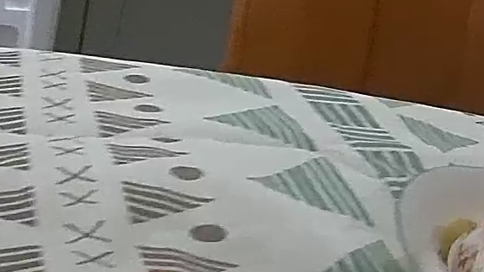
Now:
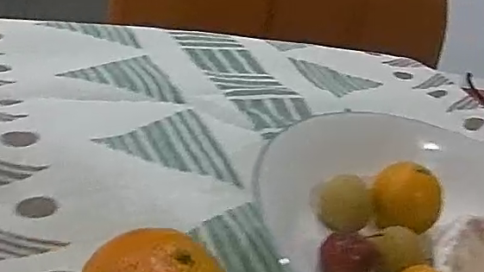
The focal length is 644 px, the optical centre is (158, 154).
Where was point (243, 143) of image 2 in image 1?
[371, 189]
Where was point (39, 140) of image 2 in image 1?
[203, 175]
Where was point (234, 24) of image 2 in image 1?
[339, 79]
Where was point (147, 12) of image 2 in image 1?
[261, 63]
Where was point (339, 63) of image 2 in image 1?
[440, 121]
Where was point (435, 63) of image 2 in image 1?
out of view
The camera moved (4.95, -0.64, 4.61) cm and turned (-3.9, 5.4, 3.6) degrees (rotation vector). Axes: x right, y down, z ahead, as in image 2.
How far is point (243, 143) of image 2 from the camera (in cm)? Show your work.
In image 1: (371, 189)
Lens distortion: too large to triangulate
Estimated depth: about 35.6 cm
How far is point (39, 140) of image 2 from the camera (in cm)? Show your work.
In image 1: (203, 175)
Lens distortion: small
With the camera's turn undone = (203, 175) rotated by (3.9, -5.4, -3.6) degrees = (142, 130)
Disparity in x = 142 - 39 = 103 px
Pixels from centre = 142 - 158 = -16 px
Depth = (focal length * move right - pixels from centre * move ahead) / disparity = (644 * 4.95 - (-16) * 4.61) / 103 = (3187.8 - (-73.76)) / 103 = 3261.56 / 103 = 31.7 cm
